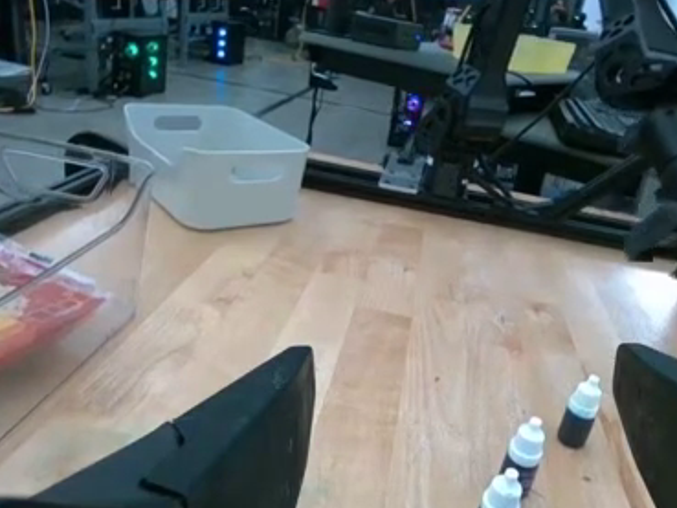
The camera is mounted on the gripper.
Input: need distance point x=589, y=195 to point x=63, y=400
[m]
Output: Roughly 0.614 metres in a straight line.
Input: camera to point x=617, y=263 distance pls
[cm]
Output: That's 67.9 centimetres.
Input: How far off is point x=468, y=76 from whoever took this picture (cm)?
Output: I'd say 69.4 centimetres.
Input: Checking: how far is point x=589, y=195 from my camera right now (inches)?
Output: The depth is 28.2 inches.
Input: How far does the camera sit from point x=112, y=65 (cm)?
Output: Estimated at 511.5 centimetres.
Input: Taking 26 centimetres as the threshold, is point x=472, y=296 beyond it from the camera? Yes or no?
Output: Yes
